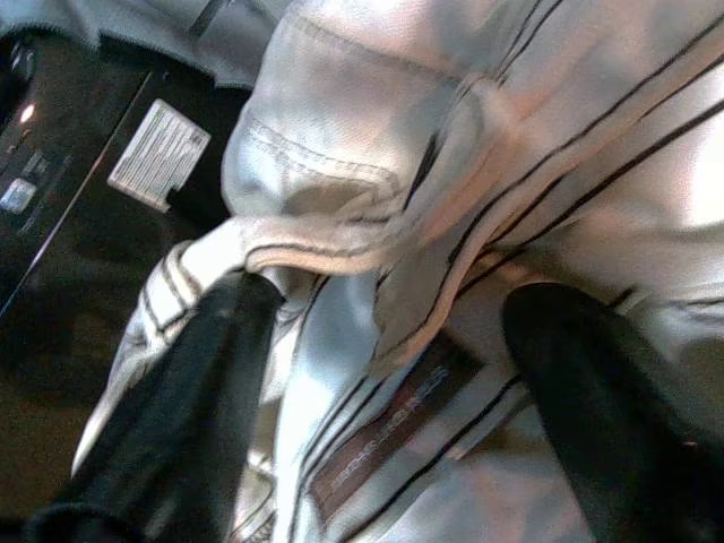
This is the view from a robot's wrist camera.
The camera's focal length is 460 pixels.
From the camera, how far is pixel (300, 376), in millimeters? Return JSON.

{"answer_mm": 123}

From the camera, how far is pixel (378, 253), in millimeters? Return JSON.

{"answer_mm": 92}

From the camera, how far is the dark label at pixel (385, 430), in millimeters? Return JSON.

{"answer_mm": 105}

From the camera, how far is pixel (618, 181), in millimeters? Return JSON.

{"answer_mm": 80}

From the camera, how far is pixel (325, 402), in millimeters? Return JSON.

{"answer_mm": 116}

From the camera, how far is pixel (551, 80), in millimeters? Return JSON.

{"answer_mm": 77}

